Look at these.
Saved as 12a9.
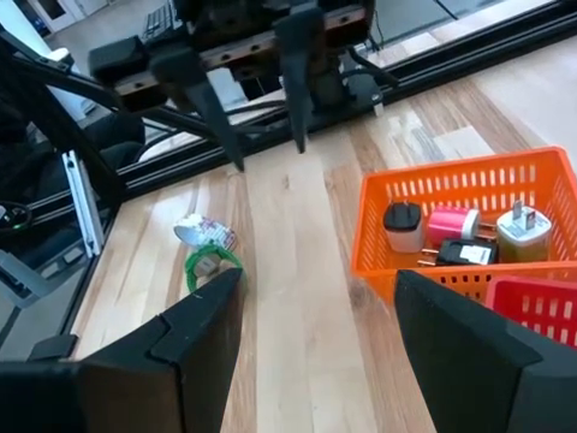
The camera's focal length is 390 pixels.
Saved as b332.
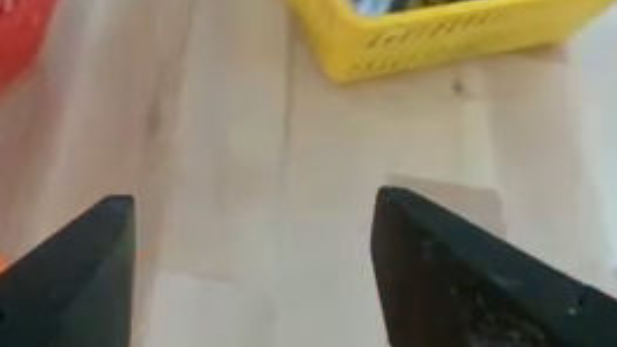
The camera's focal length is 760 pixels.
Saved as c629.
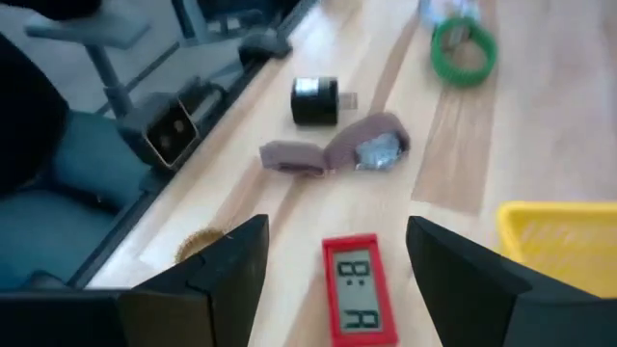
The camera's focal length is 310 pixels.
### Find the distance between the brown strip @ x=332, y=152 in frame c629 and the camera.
240 millimeters.

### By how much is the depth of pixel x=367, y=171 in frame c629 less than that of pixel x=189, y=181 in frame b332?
55 millimeters.

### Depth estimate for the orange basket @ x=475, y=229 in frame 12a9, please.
305 millimeters.

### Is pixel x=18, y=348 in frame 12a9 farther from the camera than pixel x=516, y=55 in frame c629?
Yes.

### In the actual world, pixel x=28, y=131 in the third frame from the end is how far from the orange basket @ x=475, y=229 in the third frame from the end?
1770 millimeters.

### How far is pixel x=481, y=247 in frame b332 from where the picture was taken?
90 millimeters.

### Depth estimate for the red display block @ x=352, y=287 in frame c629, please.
177 millimeters.

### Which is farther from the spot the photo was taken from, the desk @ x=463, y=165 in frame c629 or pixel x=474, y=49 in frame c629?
Pixel x=474, y=49 in frame c629.

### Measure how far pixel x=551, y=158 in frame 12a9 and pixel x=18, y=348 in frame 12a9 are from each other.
2066 millimeters.

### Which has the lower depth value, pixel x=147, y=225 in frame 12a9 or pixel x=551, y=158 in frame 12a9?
Pixel x=551, y=158 in frame 12a9.

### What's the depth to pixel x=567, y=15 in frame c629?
333 millimeters.

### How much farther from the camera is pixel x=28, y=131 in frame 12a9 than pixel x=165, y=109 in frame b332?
1249 millimeters.

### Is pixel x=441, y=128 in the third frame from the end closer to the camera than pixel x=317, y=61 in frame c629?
No.

